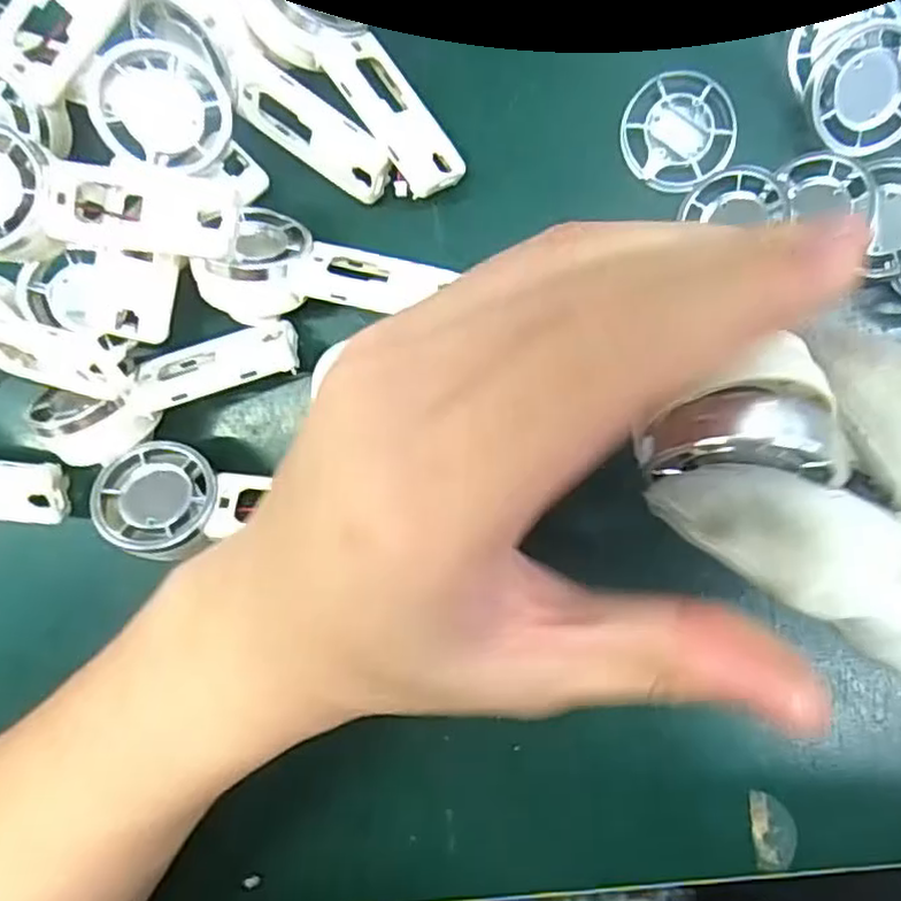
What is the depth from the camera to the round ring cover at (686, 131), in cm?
25.0
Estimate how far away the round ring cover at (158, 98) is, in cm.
22.8
